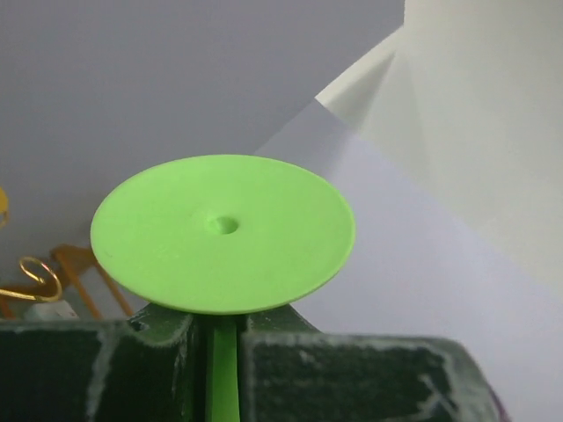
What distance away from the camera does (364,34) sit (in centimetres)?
103.8

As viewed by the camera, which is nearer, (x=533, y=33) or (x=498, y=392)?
(x=498, y=392)

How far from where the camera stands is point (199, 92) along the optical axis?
2.646 feet

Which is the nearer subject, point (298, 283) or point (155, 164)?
point (298, 283)

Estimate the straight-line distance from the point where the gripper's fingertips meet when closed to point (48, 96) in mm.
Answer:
623

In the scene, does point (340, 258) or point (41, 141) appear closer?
point (340, 258)

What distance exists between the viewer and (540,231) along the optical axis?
3.007 ft

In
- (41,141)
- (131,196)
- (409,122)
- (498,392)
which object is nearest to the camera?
(131,196)

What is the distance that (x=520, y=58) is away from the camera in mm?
1052

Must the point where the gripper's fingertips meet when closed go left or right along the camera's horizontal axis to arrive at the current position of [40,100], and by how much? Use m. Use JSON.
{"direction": "left", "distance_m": 0.384}

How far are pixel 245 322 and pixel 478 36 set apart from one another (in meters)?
1.258

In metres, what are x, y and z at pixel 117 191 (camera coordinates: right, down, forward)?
(-0.051, -0.006, 0.113)

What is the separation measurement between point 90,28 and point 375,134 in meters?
0.738

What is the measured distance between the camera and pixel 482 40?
108.8cm

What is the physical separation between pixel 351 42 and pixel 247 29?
0.363 meters

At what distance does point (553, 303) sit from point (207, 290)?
961mm

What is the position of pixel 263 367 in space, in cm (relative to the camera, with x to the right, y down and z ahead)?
(-0.2, 1.3, 3.2)

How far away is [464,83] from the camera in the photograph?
1061mm

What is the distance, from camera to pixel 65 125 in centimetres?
65.6

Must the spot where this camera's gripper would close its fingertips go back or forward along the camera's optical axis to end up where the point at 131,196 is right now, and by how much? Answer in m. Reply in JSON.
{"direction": "back", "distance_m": 0.037}

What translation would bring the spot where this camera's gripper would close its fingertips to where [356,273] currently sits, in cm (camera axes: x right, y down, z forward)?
(19.6, 13.1, 77.1)

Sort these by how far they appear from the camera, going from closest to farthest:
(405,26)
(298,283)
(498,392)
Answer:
(298,283)
(498,392)
(405,26)

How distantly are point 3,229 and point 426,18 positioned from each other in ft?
4.011

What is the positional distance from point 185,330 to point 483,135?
1095 mm

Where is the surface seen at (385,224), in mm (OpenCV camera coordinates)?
(251, 33, 950)

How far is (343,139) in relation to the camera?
3.435 feet

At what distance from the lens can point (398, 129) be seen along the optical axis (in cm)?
105.1
